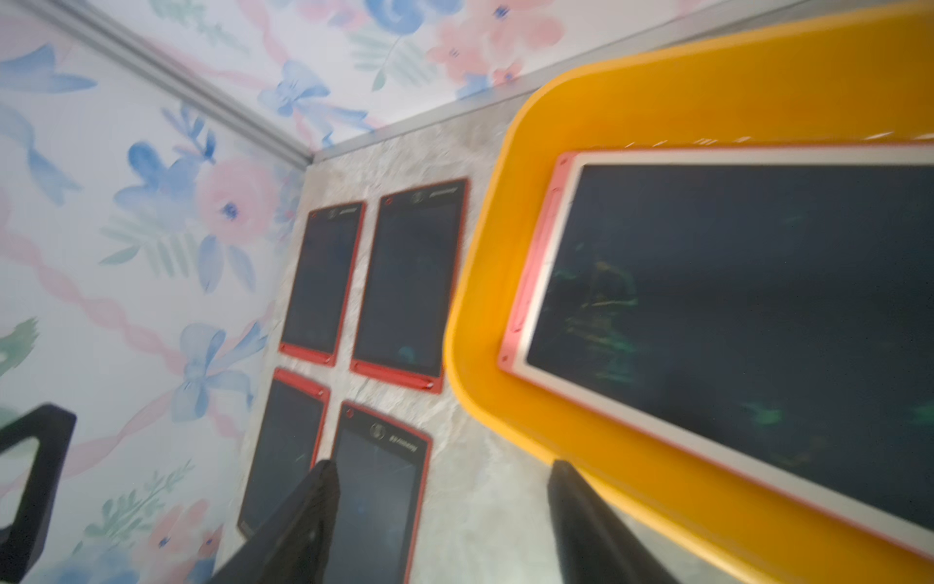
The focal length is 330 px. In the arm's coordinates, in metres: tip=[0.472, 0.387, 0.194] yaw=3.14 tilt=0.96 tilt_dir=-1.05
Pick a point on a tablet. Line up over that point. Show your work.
Tablet: at (725, 305)
Spot straight below the gripper: (589, 442)
Offset right in the image ≈ 0.087 m
Offset up in the image ≈ 0.077 m
Image right, in the arm's axes = (cos(yaw), sin(yaw)) = (cos(3.14), sin(3.14)) = (-1.000, 0.002)
Image up, in the arm's axes = (-sin(yaw), cos(yaw)) = (-0.002, -1.000)
Move = offset right × image right + offset up × image up = 0.087 × (-1.000, 0.002) + 0.077 × (-0.002, -1.000) = (-0.087, -0.077) m
Goal = tip + move = (0.472, 0.387) + (-0.087, -0.077) = (0.385, 0.310) m
Length of the move = √((-0.087)² + (-0.077)²) = 0.116 m
Already lined up (within 0.02 m)? 0.116 ≥ 0.02, so no
